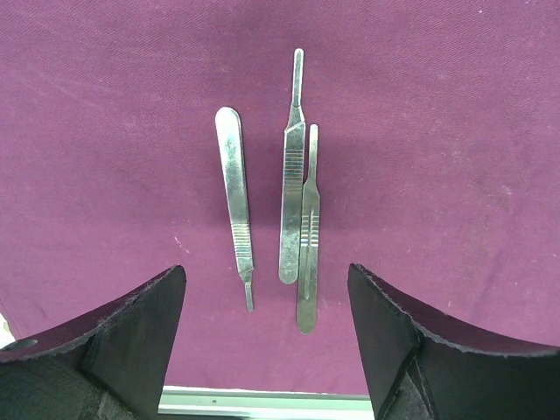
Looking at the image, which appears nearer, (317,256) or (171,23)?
(171,23)

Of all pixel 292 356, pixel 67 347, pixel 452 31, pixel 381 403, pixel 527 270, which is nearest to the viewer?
pixel 67 347

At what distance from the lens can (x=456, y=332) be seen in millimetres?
75

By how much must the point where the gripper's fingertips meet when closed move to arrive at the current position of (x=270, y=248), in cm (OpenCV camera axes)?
(0.0, -0.5, 4.1)

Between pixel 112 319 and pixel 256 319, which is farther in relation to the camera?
pixel 256 319

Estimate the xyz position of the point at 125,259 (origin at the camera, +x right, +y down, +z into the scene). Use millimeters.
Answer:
(-94, 27, 199)

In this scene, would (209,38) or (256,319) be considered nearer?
(209,38)

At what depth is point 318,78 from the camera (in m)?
0.14

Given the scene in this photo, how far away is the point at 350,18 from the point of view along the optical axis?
131mm

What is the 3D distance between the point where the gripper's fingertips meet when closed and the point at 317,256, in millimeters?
48

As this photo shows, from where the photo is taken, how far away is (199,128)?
15.7cm

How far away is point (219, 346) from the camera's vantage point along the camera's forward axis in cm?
23.3

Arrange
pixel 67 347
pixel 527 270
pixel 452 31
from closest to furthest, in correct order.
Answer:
pixel 67 347, pixel 452 31, pixel 527 270

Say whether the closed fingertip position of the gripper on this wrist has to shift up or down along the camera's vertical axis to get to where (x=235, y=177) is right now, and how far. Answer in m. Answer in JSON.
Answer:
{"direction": "up", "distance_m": 0.042}

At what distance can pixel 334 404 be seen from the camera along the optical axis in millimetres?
263

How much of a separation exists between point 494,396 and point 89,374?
0.08 metres

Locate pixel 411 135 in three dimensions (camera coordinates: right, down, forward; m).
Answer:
(0.057, -0.035, 0.153)

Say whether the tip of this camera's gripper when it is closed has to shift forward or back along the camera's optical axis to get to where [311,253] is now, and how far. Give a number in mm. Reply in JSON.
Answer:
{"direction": "forward", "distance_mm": 40}

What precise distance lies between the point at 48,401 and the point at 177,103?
0.12m

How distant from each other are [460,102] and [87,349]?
15.7cm

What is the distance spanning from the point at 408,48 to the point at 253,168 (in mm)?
84

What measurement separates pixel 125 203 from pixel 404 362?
0.15m

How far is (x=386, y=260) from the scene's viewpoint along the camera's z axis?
0.619ft

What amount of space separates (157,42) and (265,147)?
62 mm

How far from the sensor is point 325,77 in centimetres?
14.3

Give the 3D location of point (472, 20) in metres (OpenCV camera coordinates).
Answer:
(0.072, -0.074, 0.129)

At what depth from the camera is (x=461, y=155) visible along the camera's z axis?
0.16m
